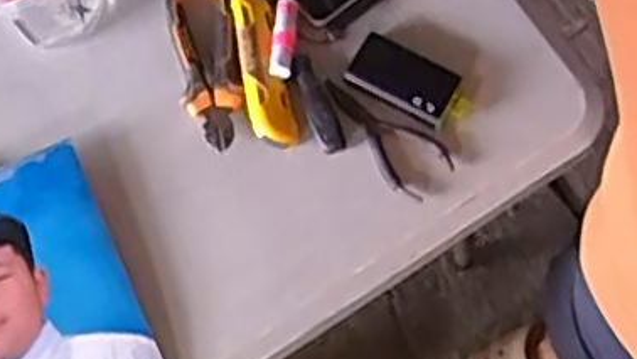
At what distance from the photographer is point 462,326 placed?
1.458m

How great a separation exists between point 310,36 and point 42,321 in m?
0.292

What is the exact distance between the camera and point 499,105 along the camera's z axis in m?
0.783

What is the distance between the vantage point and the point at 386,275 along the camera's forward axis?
75.7cm

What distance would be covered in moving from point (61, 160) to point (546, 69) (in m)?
0.377

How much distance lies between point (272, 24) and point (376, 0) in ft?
0.283

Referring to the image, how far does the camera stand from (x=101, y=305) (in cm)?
75.2

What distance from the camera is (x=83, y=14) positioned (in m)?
0.805

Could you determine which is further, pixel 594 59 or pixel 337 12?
pixel 594 59

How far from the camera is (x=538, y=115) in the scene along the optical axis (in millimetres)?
775

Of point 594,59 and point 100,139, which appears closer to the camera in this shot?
point 100,139

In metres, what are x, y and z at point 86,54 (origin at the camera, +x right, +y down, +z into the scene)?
(-0.181, -0.098, 0.814)

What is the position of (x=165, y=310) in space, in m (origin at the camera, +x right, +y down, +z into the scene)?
(-0.112, 0.097, 0.765)

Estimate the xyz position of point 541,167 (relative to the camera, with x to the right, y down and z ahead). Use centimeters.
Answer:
(17.0, -0.9, 77.2)

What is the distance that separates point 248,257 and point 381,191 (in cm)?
11.1

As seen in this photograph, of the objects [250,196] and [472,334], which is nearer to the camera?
[250,196]

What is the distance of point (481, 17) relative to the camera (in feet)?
2.640

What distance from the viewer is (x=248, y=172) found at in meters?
0.786

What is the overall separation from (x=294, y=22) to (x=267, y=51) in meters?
0.034

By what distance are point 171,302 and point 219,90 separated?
16.3 cm

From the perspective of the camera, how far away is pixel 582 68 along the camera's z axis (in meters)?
1.572
